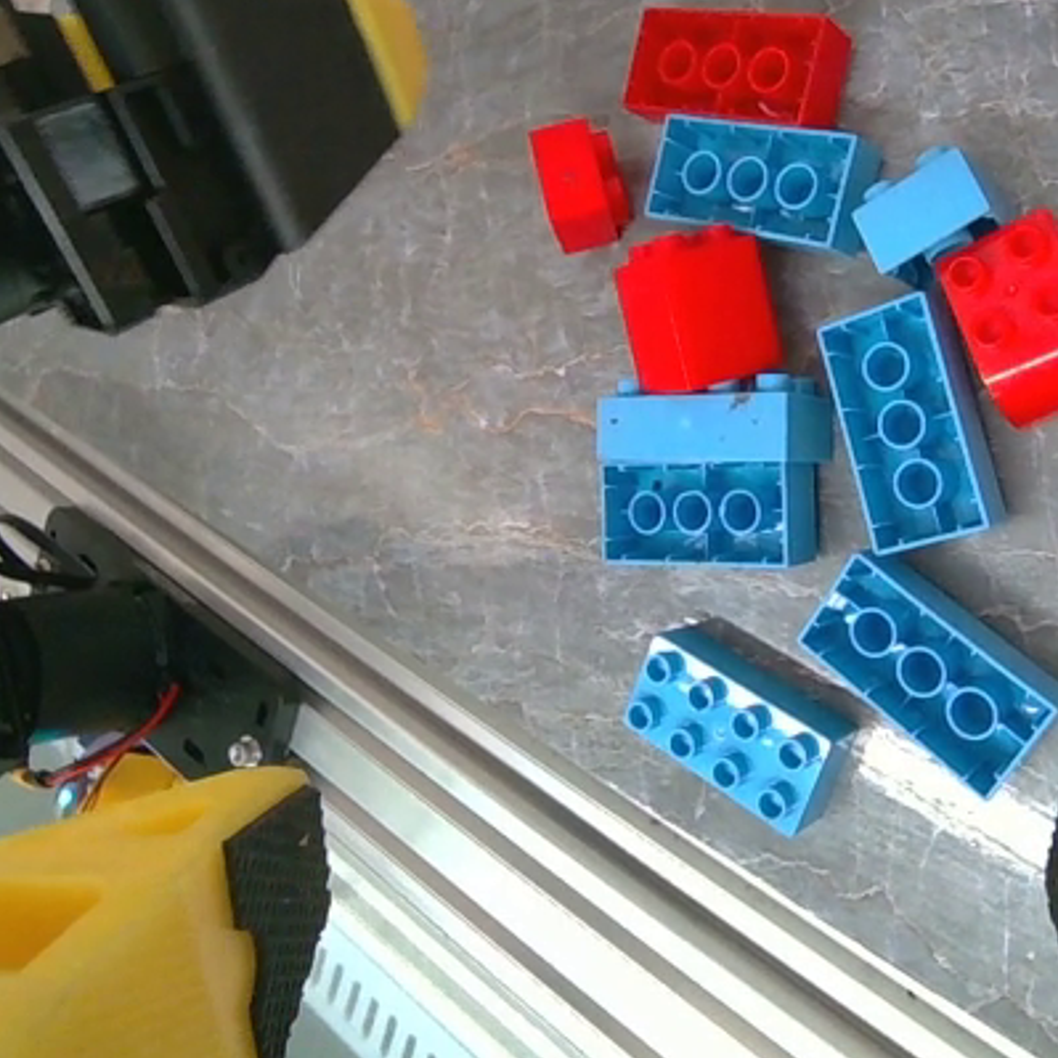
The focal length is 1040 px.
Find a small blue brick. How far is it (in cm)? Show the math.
Pixel: (743, 730)
Edges: (642, 672), (831, 785)
Span in the image = sqrt((831 - 642)^2 + (785 - 672)^2) = 220 px
Real span: about 6.4 cm
Depth = focal length * real span / span in the image = 1040 * 6.4 / 220 = 30.3 cm
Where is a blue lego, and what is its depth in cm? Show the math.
Pixel: (926, 664)
Edges: (832, 592), (1030, 747)
Span in the image = sqrt((1030 - 832)^2 + (747 - 592)^2) = 251 px
Real span: about 6.3 cm
Depth = focal length * real span / span in the image = 1040 * 6.3 / 251 = 26.1 cm
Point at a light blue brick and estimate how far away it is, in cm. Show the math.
Pixel: (772, 420)
Edges: (714, 391), (714, 462)
Span in the image = 462 - 391 = 71 px
Real span: about 2.0 cm
Depth = focal length * real span / span in the image = 1040 * 2.0 / 71 = 29.3 cm
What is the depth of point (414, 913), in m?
0.390
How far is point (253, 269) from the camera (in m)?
0.210
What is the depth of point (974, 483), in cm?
26.1
